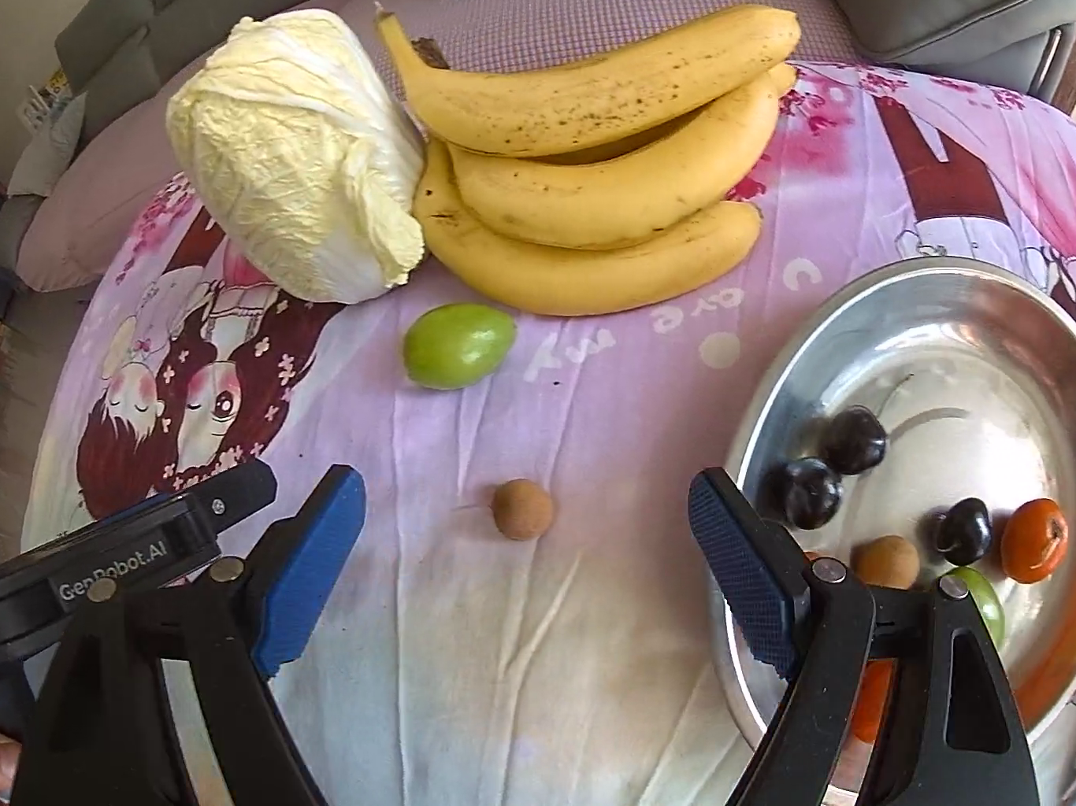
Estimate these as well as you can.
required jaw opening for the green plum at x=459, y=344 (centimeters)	5.1
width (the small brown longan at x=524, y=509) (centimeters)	2.6
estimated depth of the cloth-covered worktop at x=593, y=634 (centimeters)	16.7
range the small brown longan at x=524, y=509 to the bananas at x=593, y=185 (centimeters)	13.6
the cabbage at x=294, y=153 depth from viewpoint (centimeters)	15.8
